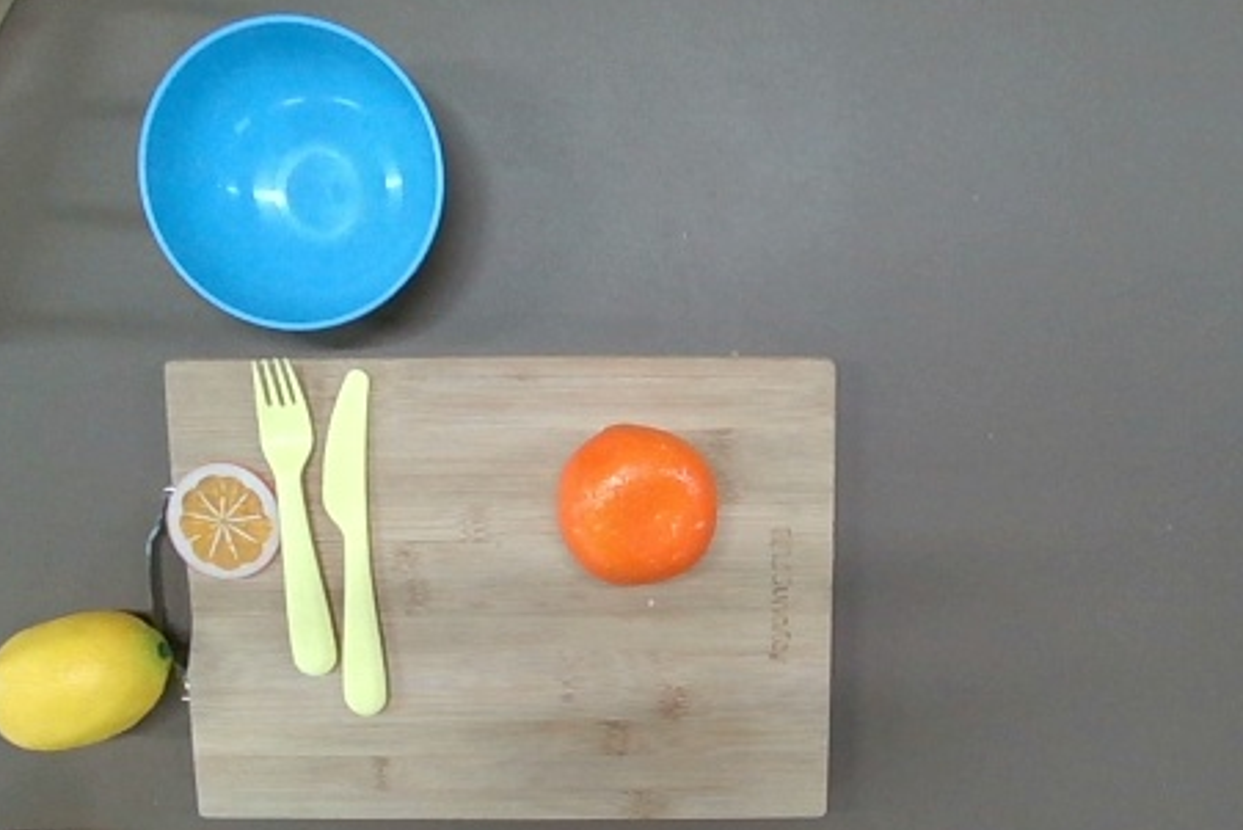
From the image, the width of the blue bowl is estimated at 0.132m.
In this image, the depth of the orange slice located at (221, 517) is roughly 0.527m.
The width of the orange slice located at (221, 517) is 0.056m.
